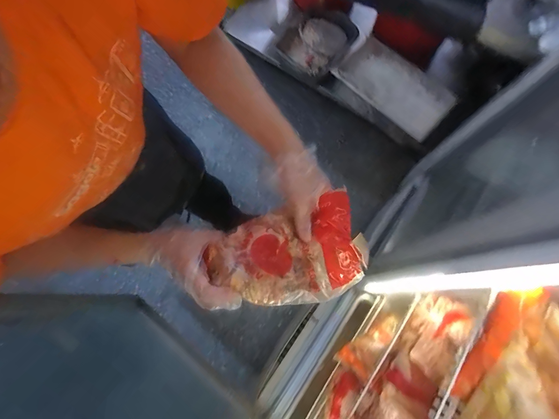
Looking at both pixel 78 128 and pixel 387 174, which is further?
pixel 387 174

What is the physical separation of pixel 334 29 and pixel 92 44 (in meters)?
1.445

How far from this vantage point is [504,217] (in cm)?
111.2

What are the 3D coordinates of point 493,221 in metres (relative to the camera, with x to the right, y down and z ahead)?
(0.804, 0.044, 1.138)

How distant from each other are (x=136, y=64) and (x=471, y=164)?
1.264 m

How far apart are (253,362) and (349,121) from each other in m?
1.221

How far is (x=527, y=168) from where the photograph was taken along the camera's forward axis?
105.2cm

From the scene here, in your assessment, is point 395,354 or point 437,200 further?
point 437,200

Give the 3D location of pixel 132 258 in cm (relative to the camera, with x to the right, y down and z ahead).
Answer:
(-23.0, 7.5, 45.9)

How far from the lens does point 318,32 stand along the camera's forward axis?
1411mm

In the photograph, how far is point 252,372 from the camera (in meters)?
1.277

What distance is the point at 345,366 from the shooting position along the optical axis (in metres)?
0.792

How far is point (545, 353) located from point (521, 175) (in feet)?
3.035

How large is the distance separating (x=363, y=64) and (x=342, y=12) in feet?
0.900

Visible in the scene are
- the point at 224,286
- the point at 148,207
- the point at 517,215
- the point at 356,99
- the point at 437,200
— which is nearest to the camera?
the point at 224,286

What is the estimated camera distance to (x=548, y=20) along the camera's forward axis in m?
0.827

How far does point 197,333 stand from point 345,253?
1093 mm

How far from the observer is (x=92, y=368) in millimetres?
849

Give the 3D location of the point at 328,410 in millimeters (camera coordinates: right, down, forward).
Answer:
(124, 508, 776)

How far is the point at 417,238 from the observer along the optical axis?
1.292m

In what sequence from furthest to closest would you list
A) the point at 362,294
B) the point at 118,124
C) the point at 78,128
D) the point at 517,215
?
the point at 517,215 > the point at 362,294 > the point at 118,124 > the point at 78,128

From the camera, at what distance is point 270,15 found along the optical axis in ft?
5.299

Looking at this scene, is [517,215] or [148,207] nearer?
[148,207]
